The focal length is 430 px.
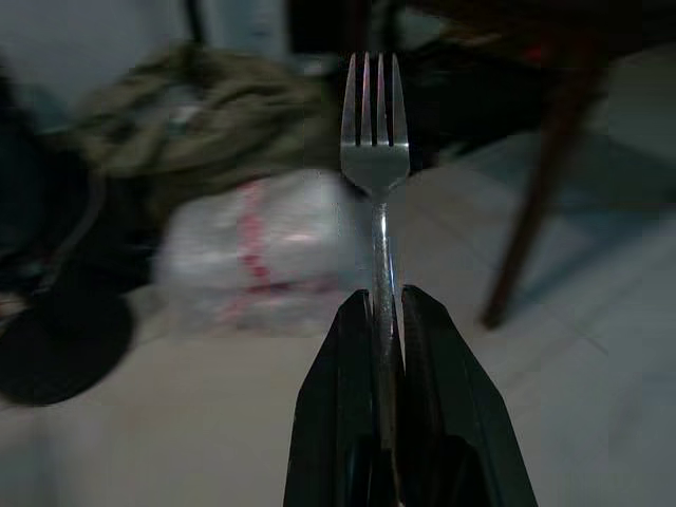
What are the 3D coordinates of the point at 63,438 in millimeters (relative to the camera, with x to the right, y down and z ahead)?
(-542, 373, 845)

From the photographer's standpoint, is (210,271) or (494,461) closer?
(494,461)

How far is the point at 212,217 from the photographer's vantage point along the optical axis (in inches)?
35.67

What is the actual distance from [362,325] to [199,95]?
3.570 feet

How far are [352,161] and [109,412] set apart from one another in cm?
95.0

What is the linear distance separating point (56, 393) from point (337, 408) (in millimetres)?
1050

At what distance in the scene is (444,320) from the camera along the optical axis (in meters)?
0.087

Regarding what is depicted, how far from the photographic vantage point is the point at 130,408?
2.875ft

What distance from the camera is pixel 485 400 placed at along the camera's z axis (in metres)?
0.071

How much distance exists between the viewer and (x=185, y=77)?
108.4 centimetres

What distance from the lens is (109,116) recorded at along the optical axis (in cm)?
95.3

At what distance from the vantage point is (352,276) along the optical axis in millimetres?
975

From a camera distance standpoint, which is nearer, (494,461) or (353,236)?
(494,461)

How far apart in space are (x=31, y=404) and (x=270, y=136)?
2.491ft

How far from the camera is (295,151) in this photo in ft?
3.342

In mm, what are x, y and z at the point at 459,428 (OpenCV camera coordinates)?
(19, 27, 66)

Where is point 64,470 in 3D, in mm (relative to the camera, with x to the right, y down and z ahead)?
(-518, 417, 812)

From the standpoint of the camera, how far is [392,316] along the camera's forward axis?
0.309 ft

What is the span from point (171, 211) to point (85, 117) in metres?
0.267

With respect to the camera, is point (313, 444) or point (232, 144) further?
point (232, 144)

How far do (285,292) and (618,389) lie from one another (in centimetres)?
72.5
